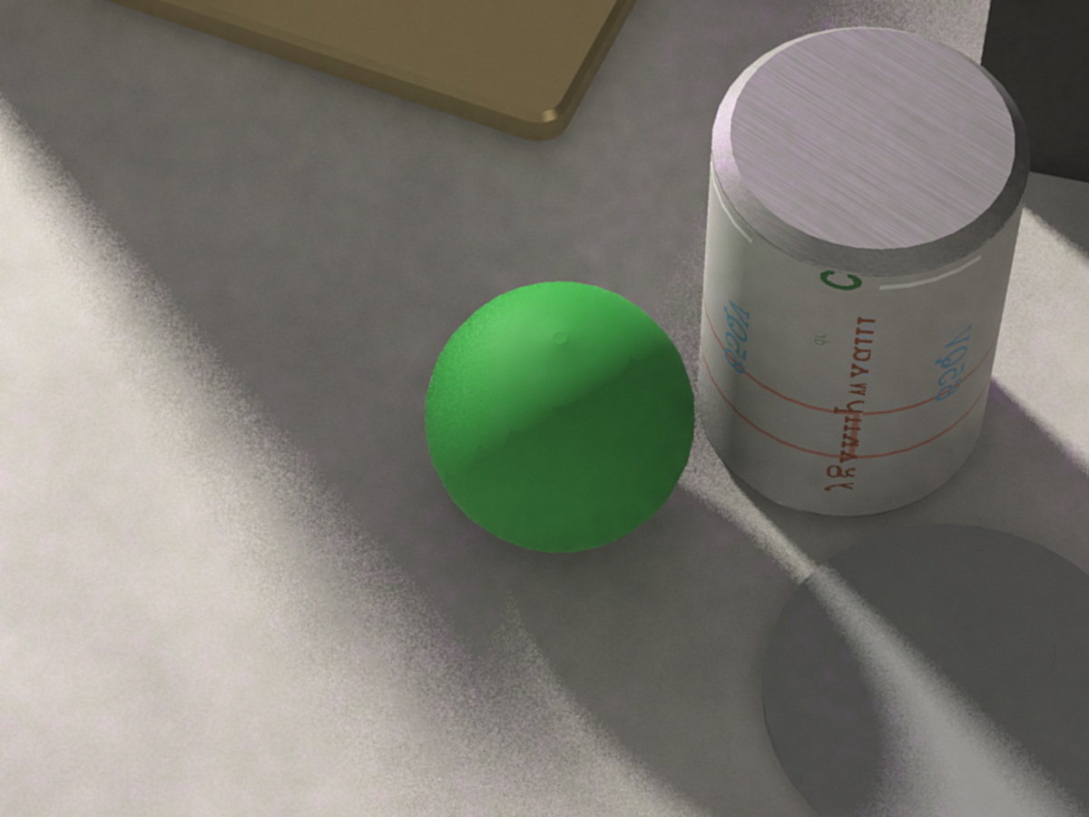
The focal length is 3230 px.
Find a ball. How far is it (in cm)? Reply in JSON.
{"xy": [560, 417], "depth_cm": 76.3}
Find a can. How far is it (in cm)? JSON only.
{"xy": [857, 267], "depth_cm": 73.0}
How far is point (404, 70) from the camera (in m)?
0.889
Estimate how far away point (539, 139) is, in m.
0.886
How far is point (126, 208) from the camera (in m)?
0.877
